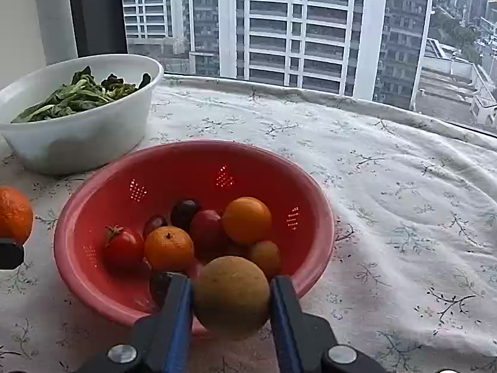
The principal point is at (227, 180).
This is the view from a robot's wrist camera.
xyz of the red colander relative to the camera, in meters, axes x right, y up, z backward. Answer: (-0.077, 0.007, -0.309)
